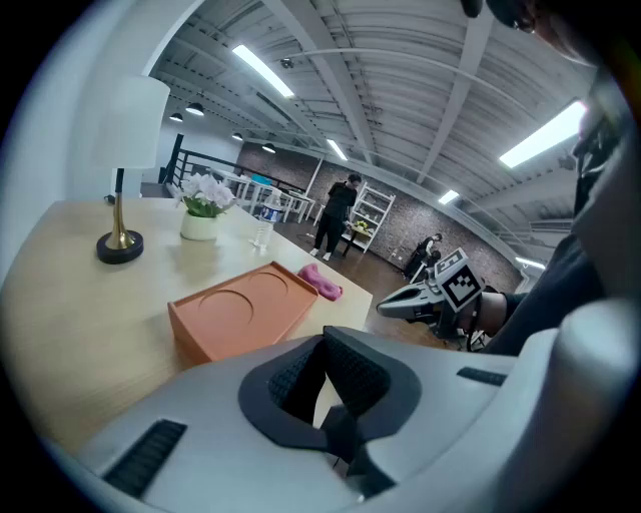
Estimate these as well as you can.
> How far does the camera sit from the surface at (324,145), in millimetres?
4759 millimetres, roughly.
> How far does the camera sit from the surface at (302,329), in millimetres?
318 millimetres, roughly.
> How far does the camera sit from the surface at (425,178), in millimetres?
3698 millimetres, roughly.
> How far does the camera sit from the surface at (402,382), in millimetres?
45 millimetres, roughly.
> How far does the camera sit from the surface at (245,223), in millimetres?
711 millimetres, roughly.
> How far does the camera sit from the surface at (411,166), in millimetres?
3402 millimetres, roughly.
